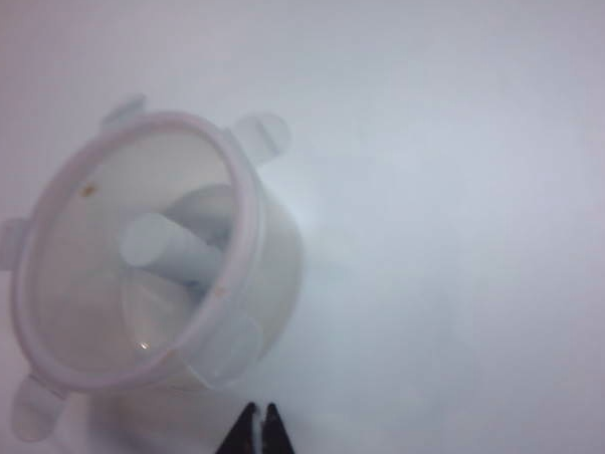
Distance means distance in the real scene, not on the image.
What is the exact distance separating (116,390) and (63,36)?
0.441 m

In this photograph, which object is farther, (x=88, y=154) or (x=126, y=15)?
(x=126, y=15)

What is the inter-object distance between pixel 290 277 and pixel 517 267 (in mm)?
130

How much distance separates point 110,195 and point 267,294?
0.119m

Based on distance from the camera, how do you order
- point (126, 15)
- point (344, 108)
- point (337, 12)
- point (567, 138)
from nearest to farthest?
1. point (567, 138)
2. point (344, 108)
3. point (337, 12)
4. point (126, 15)

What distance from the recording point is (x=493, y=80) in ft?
0.928

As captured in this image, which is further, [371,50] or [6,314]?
[6,314]

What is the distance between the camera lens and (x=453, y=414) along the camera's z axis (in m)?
0.227

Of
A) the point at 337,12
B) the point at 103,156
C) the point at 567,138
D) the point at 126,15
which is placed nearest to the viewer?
the point at 567,138

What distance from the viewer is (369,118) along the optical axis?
1.014ft

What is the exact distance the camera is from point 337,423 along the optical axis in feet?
0.812

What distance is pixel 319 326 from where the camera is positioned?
27.1 cm

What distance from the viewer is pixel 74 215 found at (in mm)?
282

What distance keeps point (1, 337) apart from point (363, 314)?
0.306 m

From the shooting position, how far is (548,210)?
243 millimetres

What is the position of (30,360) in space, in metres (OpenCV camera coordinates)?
(-0.142, 0.070, 0.240)

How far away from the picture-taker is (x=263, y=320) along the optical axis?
0.287 meters

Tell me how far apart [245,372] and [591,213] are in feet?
0.688

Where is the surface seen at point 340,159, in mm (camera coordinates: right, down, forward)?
(25, -46, 307)

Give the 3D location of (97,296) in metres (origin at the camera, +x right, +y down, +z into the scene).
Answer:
(-0.149, 0.051, 0.334)

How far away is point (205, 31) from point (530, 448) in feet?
1.279

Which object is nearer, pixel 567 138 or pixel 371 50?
pixel 567 138

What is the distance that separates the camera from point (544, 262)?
23.5 cm
